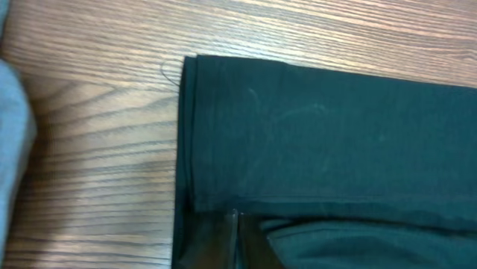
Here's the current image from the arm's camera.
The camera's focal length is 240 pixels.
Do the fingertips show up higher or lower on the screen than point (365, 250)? higher
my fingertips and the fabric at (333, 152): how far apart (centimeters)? 16.4 cm
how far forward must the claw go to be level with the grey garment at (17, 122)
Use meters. 0.037 m
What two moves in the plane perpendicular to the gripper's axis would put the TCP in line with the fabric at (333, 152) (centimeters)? 9.0 cm right and 4.4 cm down
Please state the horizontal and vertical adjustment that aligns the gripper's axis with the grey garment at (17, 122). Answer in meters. 0.108 m left and 0.026 m up
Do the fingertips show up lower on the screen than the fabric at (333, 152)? yes
